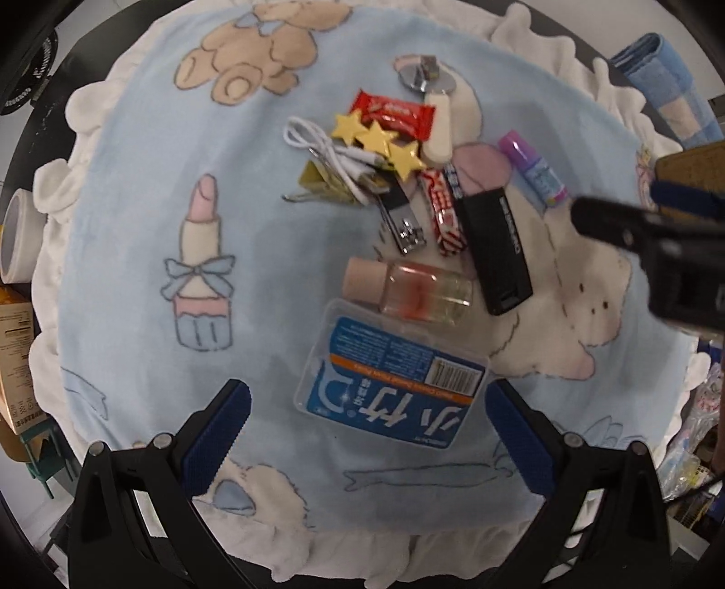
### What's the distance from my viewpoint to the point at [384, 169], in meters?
0.133 m

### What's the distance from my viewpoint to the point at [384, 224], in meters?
0.145 m

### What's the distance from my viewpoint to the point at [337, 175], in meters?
0.124 m

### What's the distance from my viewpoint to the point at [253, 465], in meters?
0.143 m

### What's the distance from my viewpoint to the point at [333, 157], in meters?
0.127 m

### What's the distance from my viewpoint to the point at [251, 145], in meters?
0.131 m

